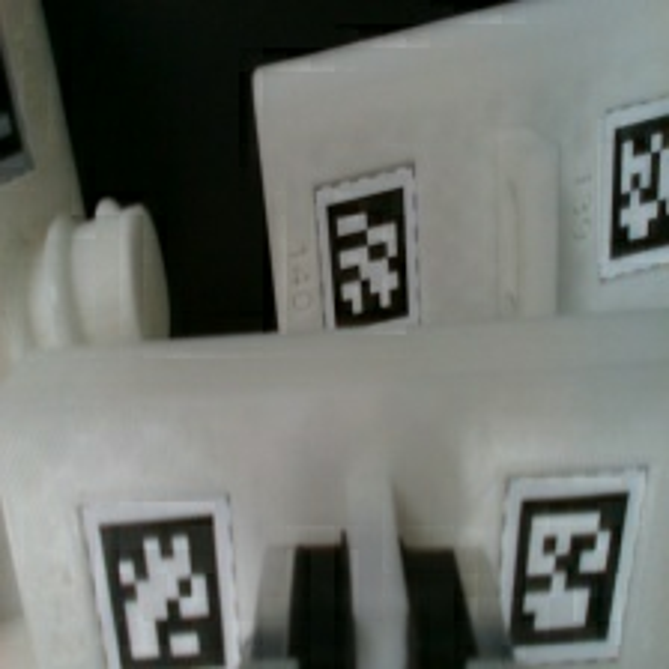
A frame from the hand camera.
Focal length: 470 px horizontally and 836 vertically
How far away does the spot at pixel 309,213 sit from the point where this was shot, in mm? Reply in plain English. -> The camera sees the spot at pixel 309,213 at a depth of 119mm.
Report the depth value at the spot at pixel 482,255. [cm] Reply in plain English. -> The spot at pixel 482,255 sits 12.4cm from the camera.
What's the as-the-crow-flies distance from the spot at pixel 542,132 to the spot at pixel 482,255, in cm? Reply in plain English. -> Taking depth into account, the spot at pixel 542,132 and the spot at pixel 482,255 are 2.2cm apart.
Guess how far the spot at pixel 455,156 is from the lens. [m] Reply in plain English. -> The distance from the camera to the spot at pixel 455,156 is 0.119m.
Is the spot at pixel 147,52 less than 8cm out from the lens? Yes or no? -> No.
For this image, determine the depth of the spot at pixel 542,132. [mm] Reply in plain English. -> Looking through the camera, the spot at pixel 542,132 is about 119mm away.
